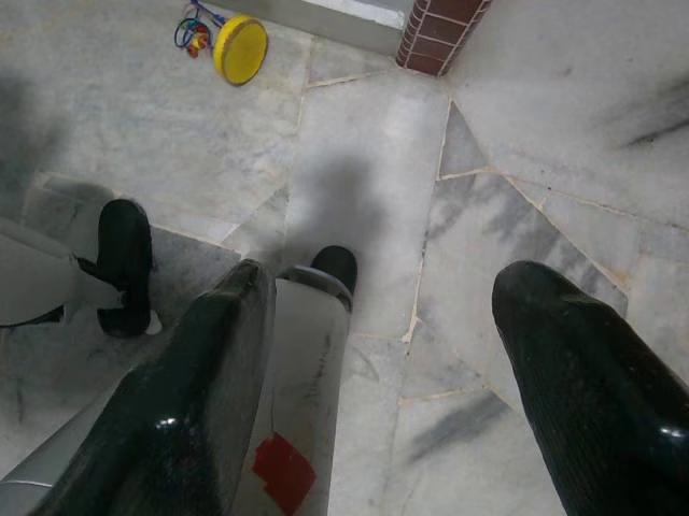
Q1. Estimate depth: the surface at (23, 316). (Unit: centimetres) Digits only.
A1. 35.4

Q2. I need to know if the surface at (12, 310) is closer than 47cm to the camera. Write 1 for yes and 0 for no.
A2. 1

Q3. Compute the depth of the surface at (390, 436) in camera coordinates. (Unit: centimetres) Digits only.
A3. 64.7

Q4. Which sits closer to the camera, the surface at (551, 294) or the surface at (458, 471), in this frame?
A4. surface at (551, 294)

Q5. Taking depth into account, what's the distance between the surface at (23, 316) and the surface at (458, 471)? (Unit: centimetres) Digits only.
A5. 59.4

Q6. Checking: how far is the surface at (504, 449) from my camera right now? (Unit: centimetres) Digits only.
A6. 64.6

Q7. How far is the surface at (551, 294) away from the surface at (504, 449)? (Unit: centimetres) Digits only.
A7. 66.6

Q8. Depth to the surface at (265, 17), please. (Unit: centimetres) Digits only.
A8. 59.3

